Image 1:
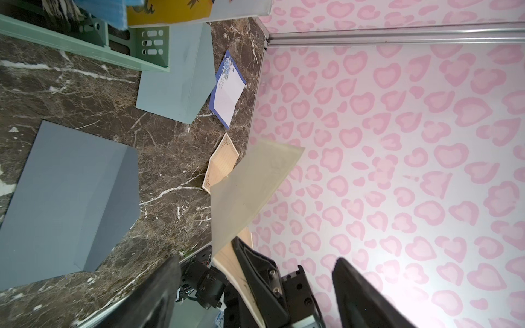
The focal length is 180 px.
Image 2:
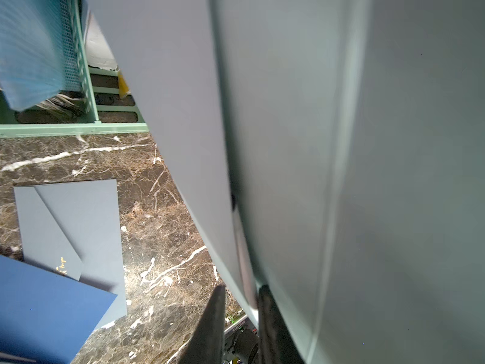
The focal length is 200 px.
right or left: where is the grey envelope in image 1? left
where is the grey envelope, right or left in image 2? left
